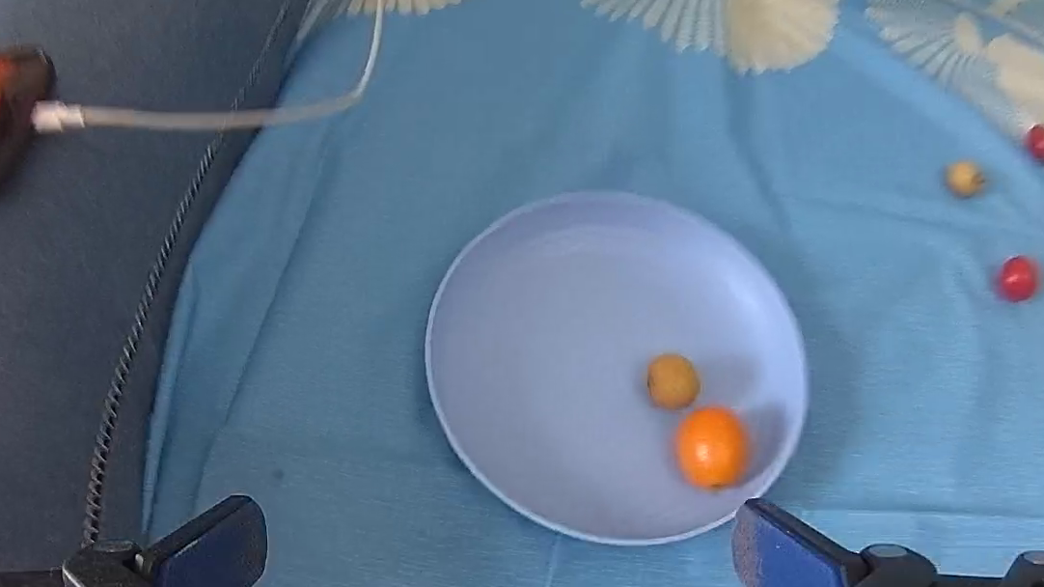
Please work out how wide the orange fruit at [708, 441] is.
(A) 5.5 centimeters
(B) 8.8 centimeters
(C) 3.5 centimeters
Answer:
(C)
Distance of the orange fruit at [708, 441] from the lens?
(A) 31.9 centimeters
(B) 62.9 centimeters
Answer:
(A)
